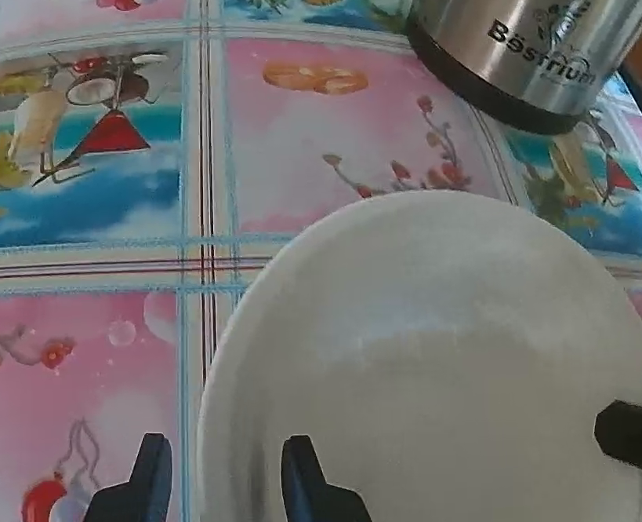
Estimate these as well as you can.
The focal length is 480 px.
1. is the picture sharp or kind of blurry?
it's a bit soft and lacks fine detail, but the main objects are still clear.
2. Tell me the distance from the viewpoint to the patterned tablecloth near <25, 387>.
About 0.135 m
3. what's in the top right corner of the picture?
a shiny metal container
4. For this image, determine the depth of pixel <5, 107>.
About 0.193 m
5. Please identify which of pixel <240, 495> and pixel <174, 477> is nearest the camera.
Pixel <240, 495>
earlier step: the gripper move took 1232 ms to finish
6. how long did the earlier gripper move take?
it took 1232 ms.
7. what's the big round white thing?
a plate or shallow dish
